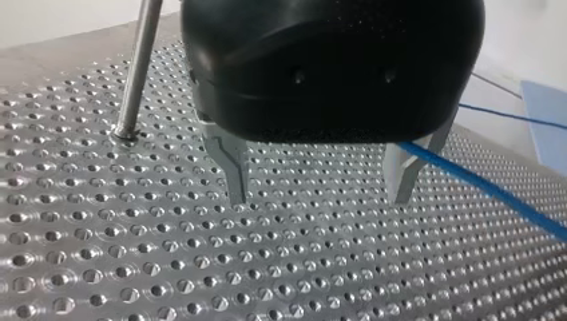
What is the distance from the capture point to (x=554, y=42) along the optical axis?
1.192 metres

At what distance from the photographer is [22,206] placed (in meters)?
0.213

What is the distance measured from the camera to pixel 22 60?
0.327m

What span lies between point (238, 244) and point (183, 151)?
97 mm

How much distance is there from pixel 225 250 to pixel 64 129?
0.143 m

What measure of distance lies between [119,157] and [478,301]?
0.926ft

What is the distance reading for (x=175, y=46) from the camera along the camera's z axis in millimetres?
485

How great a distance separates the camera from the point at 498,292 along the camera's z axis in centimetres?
33.0

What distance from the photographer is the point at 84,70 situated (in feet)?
1.160

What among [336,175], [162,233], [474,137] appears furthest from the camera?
[474,137]

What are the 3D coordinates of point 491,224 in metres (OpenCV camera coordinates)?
(0.215, 0.054, 0.431)

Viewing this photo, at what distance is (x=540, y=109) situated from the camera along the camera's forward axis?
3.334 ft

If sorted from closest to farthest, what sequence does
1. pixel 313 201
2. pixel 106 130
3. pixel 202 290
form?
1. pixel 202 290
2. pixel 106 130
3. pixel 313 201

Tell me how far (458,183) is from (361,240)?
231 mm

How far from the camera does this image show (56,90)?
313 millimetres

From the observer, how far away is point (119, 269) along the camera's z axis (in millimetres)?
207

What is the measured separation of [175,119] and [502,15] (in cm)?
119.6

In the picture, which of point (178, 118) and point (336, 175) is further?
point (336, 175)

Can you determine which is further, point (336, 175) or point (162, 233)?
point (336, 175)

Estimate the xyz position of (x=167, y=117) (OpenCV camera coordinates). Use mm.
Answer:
(-102, -48, 346)

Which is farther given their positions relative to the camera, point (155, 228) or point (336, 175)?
point (336, 175)

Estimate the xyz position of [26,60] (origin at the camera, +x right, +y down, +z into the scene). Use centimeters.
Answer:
(-21.2, -9.1, 32.9)
